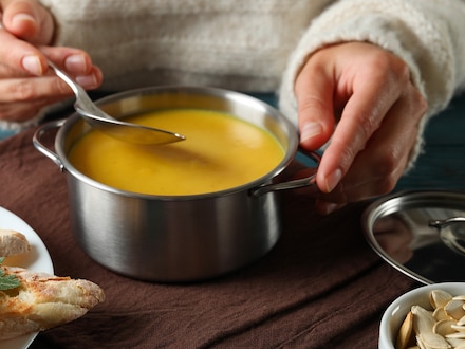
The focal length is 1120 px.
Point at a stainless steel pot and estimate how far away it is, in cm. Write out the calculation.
Position in the image: (175, 218)
Edge pixels: (70, 199), (311, 180)
Size in pixels = √((311 − 70)² + (199 − 180)²) = 242 px
Actual size ≈ 15.0 cm
Distance from the camera = focal length × actual size ÷ size in pixels = 1120 × 15.0 ÷ 242 = 69.4 cm
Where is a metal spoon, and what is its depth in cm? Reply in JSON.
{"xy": [79, 93], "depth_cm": 79.0}
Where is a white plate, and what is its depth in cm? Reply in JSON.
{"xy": [33, 261], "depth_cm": 70.0}
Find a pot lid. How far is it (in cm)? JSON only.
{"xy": [436, 236], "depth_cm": 73.6}
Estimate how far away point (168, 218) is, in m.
0.68
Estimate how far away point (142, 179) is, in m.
0.72
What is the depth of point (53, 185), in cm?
81.6
